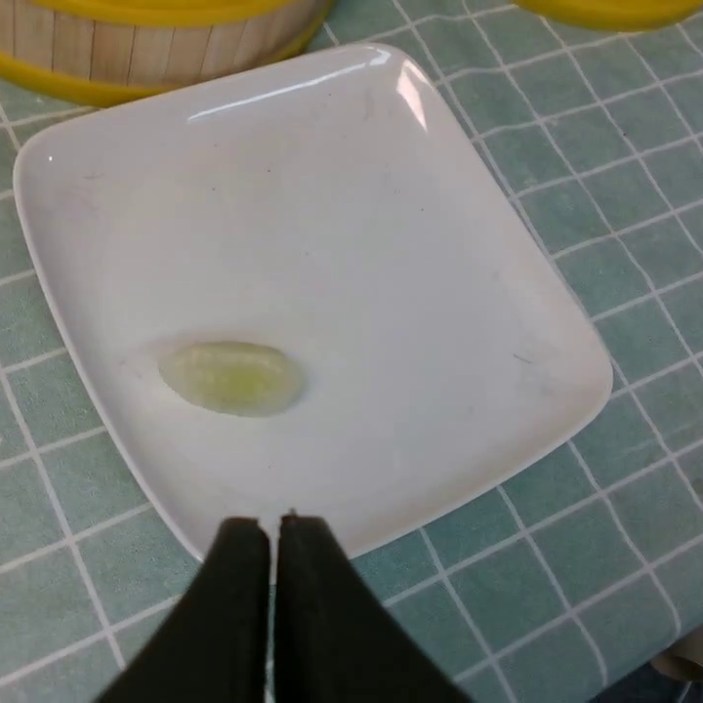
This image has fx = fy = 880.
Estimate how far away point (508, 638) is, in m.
0.388
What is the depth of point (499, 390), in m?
0.431
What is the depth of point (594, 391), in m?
0.434
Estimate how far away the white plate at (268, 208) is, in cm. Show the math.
True size ≈ 23.5 cm
Opposite edges: (205, 84), (421, 523)
Apparent size = √((421 − 205)² + (523 − 84)²) = 489 px
Depth = focal length × true size ÷ apparent size = 880 × 23.5 ÷ 489 = 42.3 cm
